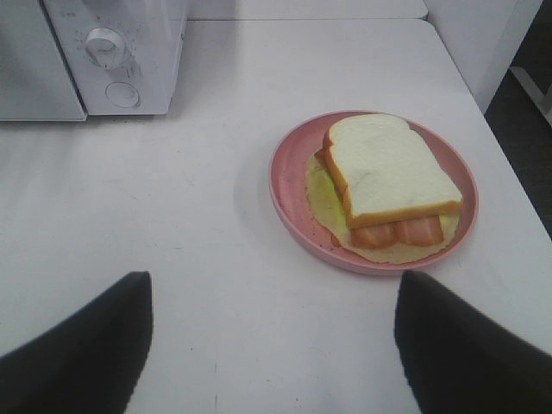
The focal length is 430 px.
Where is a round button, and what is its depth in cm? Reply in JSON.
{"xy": [122, 94], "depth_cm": 48.4}
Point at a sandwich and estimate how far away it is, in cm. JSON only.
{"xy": [380, 191], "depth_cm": 39.7}
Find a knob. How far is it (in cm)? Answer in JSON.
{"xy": [108, 52], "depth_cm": 42.6}
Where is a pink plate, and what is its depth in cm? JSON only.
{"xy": [288, 164], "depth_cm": 46.8}
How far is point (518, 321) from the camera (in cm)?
37.6
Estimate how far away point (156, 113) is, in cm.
50.9
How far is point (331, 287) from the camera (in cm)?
39.1
